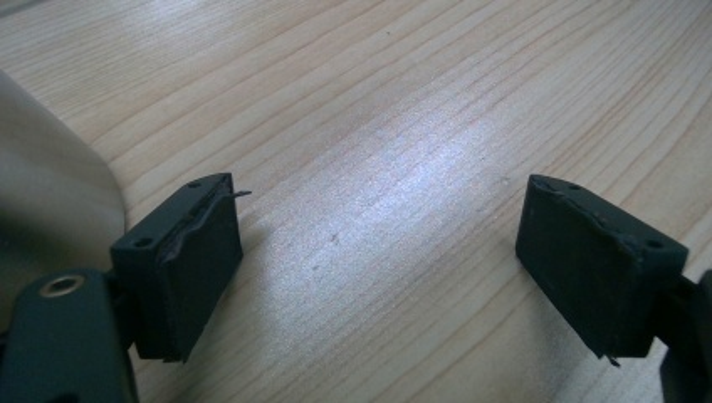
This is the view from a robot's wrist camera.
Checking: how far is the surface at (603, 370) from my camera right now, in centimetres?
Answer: about 9.1 cm
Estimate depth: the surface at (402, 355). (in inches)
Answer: about 3.6 in
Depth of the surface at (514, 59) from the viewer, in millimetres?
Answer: about 135 mm
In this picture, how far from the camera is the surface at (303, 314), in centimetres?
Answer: about 9.5 cm
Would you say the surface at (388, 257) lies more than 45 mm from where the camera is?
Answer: yep
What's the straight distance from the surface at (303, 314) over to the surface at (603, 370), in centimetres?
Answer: about 7.7 cm
